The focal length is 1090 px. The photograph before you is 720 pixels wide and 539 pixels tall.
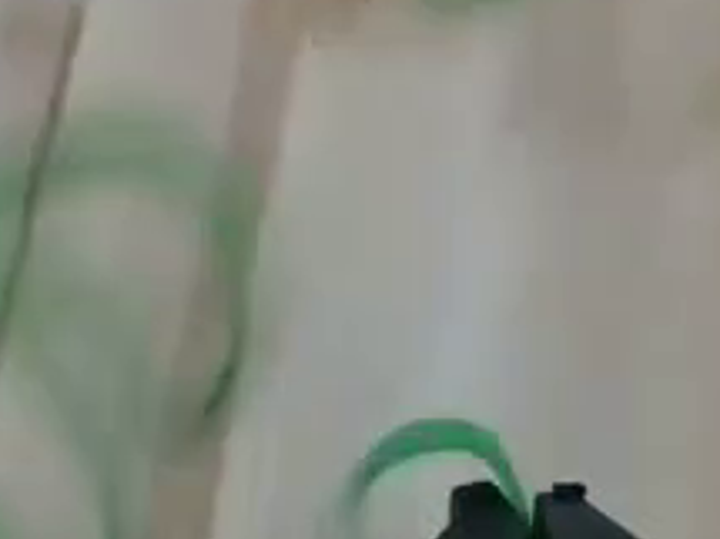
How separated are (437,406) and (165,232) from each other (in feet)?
0.205

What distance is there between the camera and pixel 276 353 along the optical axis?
0.204 meters

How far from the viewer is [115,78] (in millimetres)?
227

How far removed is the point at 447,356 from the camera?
0.671ft

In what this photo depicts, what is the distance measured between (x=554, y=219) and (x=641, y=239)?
0.71 inches

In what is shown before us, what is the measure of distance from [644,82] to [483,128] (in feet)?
0.122

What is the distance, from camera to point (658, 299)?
0.210 meters

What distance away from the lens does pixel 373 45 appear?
0.232 meters

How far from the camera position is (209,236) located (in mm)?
213

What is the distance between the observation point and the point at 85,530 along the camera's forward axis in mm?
189

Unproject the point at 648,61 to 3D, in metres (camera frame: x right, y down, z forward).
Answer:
(0.062, -0.044, 0.233)

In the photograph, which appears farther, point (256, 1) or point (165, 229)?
point (256, 1)

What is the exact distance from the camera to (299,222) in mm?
215

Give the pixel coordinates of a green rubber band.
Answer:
(453, 446)

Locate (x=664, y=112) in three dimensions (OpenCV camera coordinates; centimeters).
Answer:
(6.4, -3.3, 22.8)

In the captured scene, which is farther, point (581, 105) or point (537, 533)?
point (581, 105)

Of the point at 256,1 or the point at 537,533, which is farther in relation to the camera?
the point at 256,1

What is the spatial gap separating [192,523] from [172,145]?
0.076m
